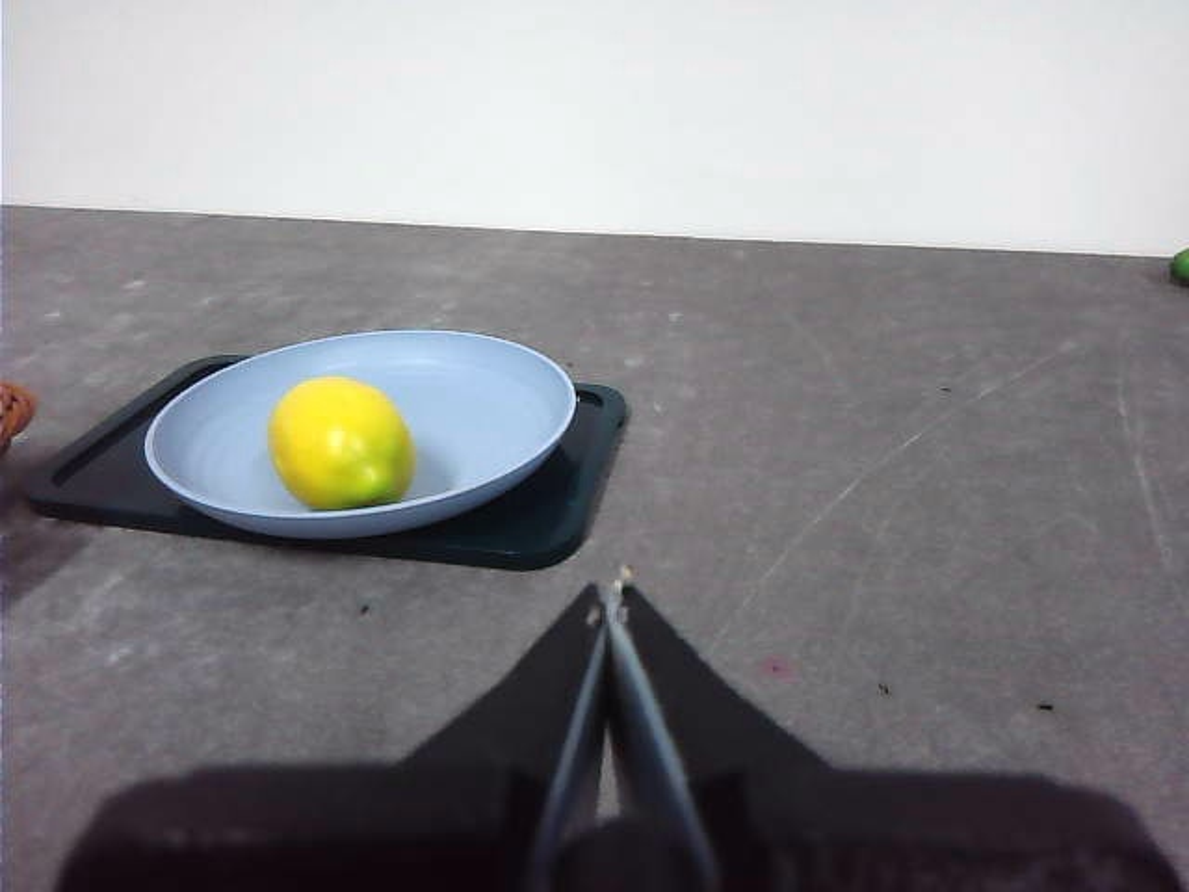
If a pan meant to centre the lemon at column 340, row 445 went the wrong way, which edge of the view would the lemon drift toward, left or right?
left
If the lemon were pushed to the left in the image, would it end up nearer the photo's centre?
no
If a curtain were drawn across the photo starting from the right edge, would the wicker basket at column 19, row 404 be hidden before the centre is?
no
